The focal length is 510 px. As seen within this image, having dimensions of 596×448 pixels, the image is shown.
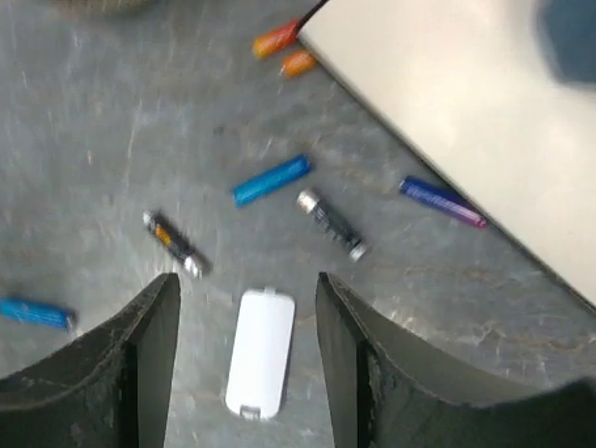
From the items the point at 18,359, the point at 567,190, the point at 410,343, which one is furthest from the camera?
the point at 18,359

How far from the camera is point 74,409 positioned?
61 mm

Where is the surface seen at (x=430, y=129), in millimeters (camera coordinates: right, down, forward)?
(62, -45, 249)

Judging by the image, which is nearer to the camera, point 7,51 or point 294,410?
point 294,410

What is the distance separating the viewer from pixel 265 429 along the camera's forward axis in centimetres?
25.7

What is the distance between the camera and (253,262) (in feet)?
0.86

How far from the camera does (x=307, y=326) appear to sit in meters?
0.26

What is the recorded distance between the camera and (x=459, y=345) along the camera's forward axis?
0.833 ft

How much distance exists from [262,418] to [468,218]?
14.1 cm

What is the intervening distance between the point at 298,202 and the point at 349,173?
3.0cm

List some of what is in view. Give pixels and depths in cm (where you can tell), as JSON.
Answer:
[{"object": "bright blue battery", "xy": [271, 180], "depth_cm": 25.7}, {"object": "purple battery", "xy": [440, 201], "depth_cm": 25.1}, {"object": "dark silver-tipped battery", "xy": [330, 225], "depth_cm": 25.4}, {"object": "square white napkin", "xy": [516, 130], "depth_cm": 25.1}, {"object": "orange band", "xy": [177, 244]}]

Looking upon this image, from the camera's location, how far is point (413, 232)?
259 millimetres

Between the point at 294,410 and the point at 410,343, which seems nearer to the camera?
the point at 410,343

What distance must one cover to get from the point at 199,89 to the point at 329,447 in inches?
7.72

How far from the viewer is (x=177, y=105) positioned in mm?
273

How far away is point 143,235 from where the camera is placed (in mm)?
269

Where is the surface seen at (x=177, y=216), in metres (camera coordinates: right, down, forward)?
(-0.064, -0.004, 0.268)

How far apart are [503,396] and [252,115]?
22.2 cm
